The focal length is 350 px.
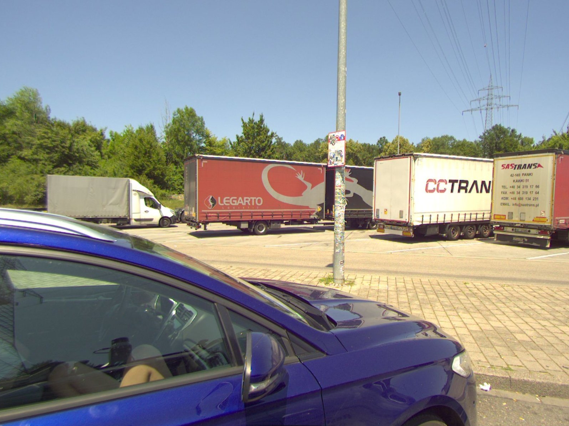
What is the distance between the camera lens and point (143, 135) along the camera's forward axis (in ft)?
125

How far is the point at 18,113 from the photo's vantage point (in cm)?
4001

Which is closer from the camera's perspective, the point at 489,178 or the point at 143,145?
the point at 489,178

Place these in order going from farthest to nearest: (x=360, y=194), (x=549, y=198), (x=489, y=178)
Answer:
(x=360, y=194) → (x=489, y=178) → (x=549, y=198)

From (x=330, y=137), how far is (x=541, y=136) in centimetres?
4283

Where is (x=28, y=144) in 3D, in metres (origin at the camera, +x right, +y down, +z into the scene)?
(-31.00, -7.97, 43.27)

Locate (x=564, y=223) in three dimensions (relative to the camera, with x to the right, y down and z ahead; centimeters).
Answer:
(1211, 45, 1481)

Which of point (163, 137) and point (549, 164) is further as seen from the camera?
point (163, 137)

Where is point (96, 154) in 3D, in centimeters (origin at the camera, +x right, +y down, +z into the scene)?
(-2322, -694, 4408)

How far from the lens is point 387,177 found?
1685 cm

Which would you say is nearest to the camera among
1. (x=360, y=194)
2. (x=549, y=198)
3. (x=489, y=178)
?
(x=549, y=198)

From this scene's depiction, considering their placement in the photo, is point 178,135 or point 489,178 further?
point 178,135

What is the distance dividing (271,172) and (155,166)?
22731 millimetres

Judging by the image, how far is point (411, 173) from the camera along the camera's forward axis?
51.5ft

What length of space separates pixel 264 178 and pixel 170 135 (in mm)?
27181

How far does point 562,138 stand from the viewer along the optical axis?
37499 millimetres

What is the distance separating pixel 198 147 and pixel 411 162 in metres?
32.6

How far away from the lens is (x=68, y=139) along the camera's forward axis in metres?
36.3

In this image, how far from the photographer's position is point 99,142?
45.4 metres

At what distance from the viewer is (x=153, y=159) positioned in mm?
37305

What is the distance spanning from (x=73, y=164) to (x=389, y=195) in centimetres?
3423

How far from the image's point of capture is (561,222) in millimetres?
14515

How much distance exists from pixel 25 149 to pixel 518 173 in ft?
142
